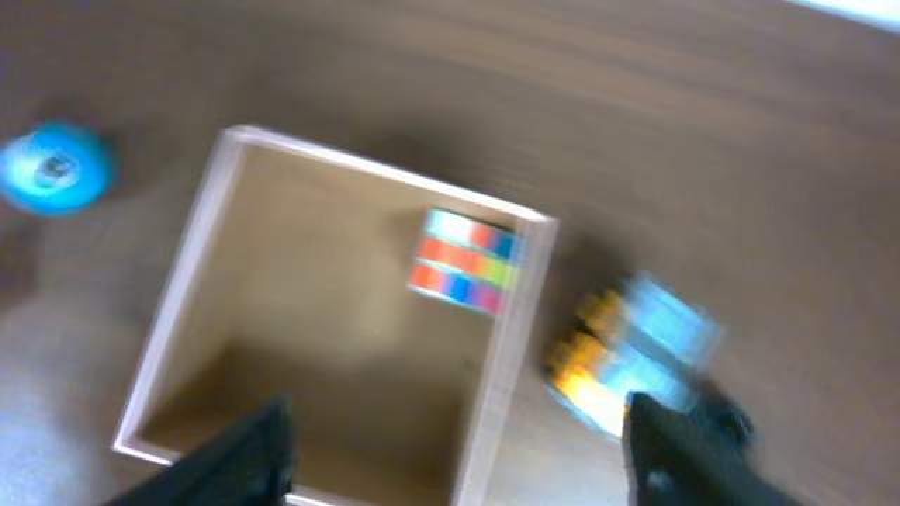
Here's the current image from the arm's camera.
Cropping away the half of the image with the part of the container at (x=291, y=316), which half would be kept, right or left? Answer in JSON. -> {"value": "right"}
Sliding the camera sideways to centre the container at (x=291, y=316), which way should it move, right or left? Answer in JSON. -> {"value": "left"}
